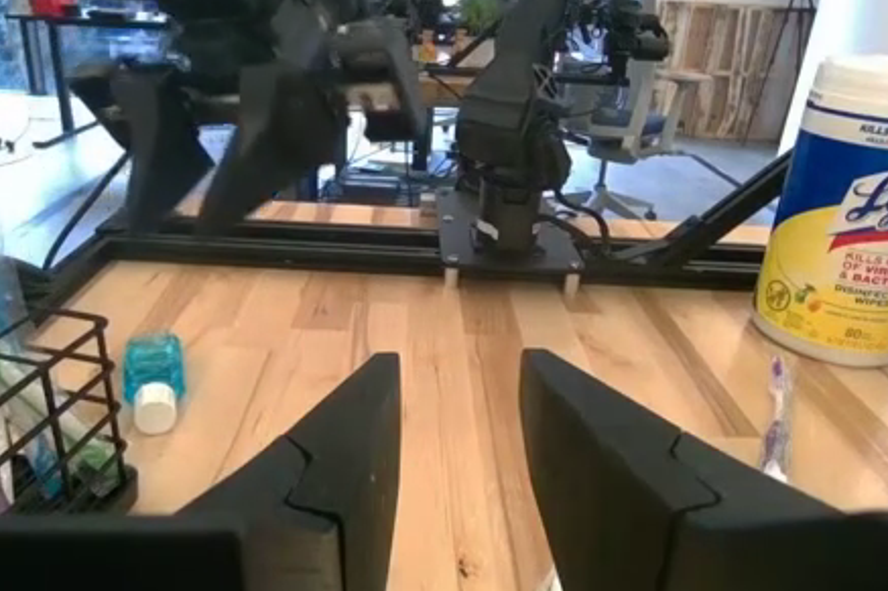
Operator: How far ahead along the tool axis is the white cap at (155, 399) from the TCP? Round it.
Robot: about 23 cm
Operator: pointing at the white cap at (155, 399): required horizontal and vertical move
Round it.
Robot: 15 cm left, 15 cm down
